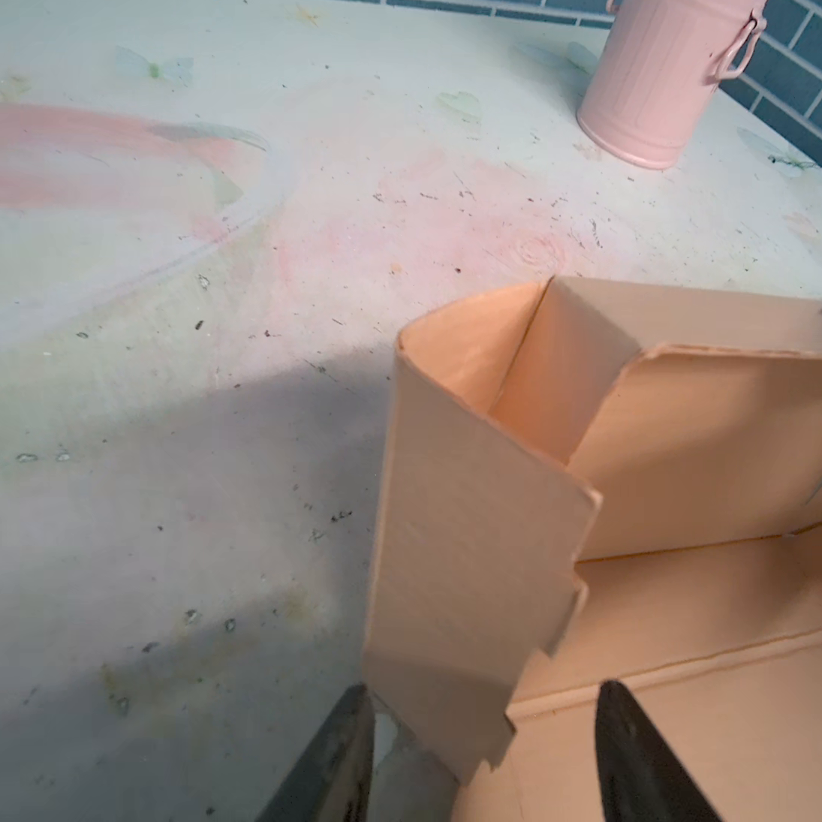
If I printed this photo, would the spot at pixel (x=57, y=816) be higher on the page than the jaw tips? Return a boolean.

False

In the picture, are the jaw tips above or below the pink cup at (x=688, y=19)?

Below

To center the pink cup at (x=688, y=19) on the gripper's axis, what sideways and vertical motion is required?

0.144 m right / 0.156 m up

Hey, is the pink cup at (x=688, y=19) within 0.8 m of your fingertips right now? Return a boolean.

True

